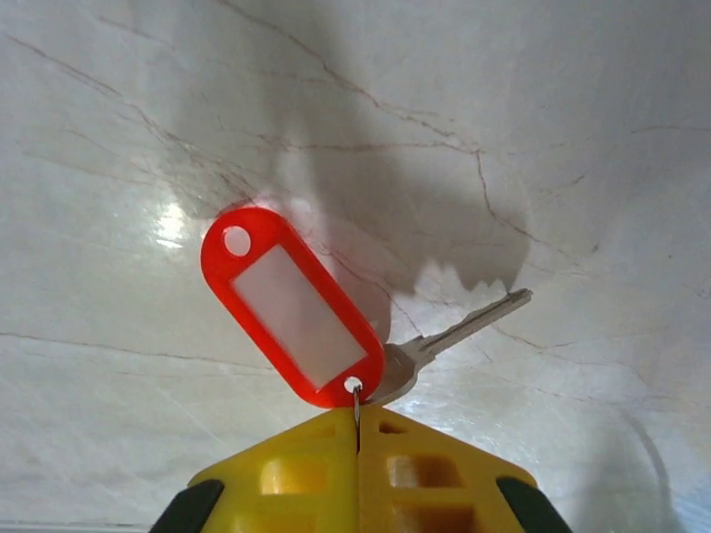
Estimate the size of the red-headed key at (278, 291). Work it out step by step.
True size ≈ 5.2 cm
Opposite edges: (218, 217), (365, 397)
Size in pixels = √((365 - 218)² + (397 - 217)²) = 232 px
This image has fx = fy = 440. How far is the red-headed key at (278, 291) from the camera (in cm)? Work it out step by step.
Distance from the camera = focal length · true size / size in pixels = 440 · 5.2 / 232 = 9.9 cm
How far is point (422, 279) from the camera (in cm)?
10.4
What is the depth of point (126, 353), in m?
0.111
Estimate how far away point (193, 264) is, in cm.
9.8
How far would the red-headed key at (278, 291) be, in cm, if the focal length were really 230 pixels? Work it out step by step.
Distance from the camera = focal length · true size / size in pixels = 230 · 5.2 / 232 = 5.2 cm
